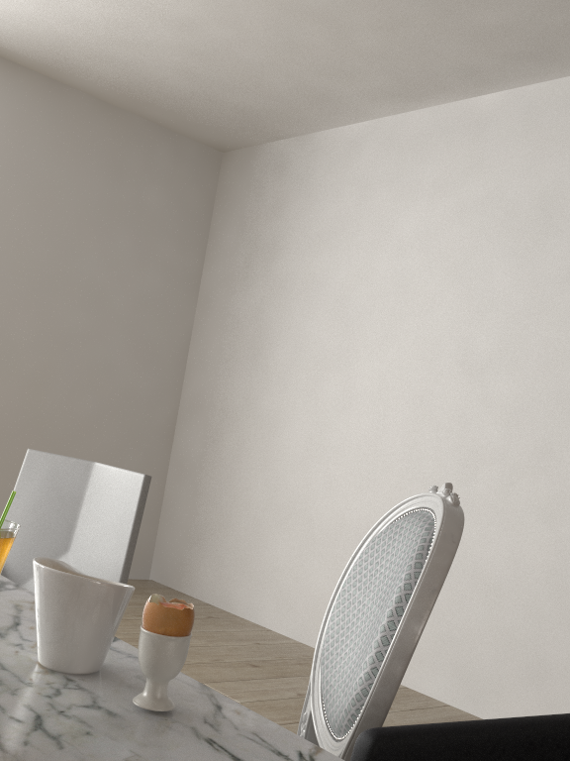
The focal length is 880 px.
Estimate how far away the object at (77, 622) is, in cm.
95.4
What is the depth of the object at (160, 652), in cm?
83.5
